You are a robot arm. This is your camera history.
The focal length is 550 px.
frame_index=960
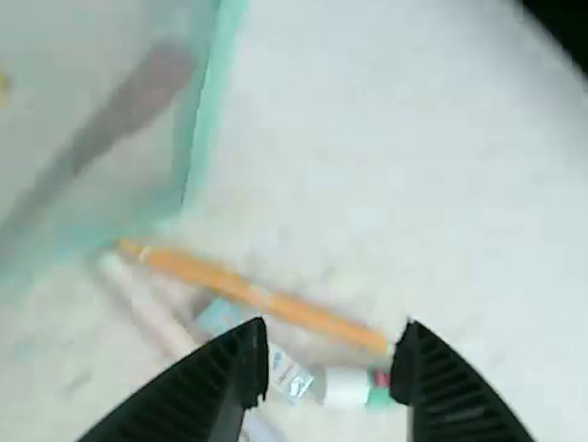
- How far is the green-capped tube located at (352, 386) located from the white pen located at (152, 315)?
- 0.11 meters
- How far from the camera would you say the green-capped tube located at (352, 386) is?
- 0.28 meters
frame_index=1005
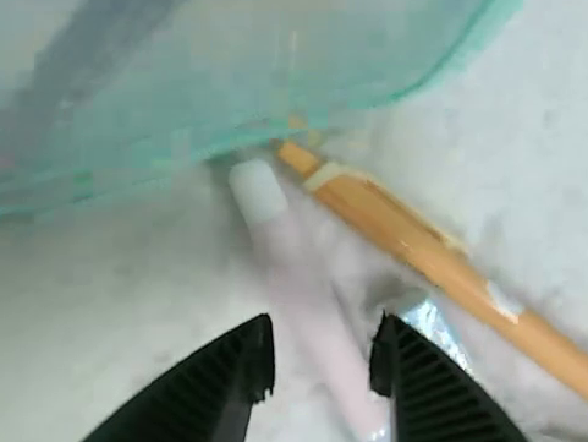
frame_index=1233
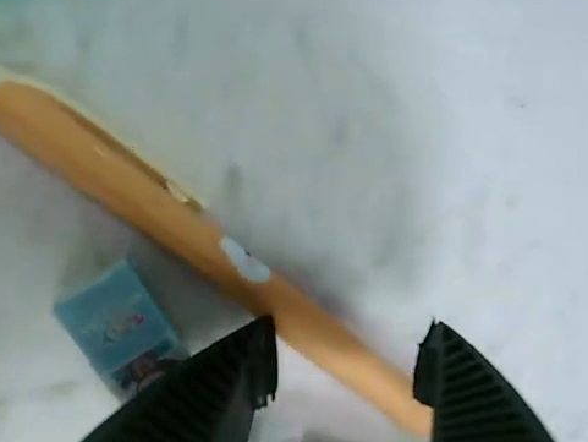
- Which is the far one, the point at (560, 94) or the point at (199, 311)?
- the point at (560, 94)
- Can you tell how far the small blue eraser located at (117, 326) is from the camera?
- 0.13 meters
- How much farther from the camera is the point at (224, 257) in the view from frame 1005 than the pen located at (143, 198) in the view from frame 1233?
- 0.03 meters
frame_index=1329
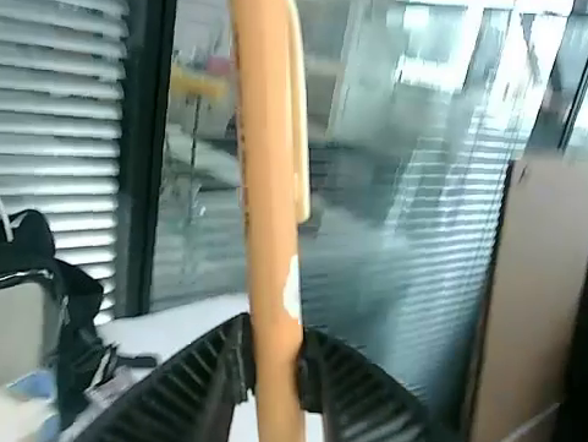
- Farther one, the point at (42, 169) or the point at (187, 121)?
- the point at (187, 121)
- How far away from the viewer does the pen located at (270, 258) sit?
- 0.12 meters
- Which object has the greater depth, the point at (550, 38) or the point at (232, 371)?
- the point at (550, 38)
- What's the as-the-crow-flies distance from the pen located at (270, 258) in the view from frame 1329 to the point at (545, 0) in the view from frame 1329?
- 1.31 meters
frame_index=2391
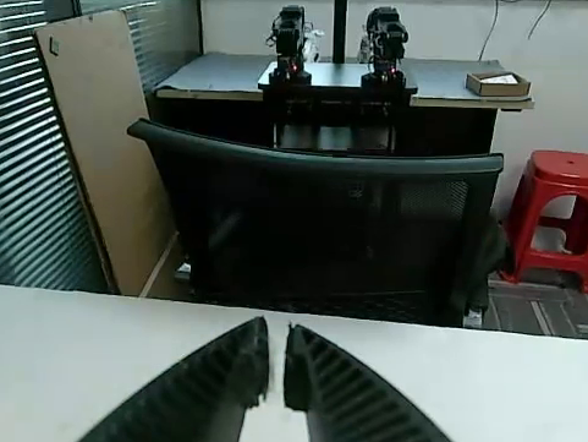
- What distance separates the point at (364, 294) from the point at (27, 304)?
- 0.48 meters
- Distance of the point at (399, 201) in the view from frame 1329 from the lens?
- 1.12 meters
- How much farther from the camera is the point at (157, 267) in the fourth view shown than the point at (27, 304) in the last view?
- 0.13 meters
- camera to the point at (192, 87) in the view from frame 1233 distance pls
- 0.15 meters
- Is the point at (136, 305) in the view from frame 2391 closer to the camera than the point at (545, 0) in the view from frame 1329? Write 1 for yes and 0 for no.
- 1
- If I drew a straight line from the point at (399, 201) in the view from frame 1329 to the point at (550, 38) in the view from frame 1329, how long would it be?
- 0.54 meters
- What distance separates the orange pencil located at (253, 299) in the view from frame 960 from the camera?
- 0.28 meters
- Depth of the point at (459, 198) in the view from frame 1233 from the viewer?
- 0.17 meters
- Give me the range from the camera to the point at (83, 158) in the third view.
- 0.13 meters
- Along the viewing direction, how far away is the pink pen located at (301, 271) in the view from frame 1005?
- 0.16 meters
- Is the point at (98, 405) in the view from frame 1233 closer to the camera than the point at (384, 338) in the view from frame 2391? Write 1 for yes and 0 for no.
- 1
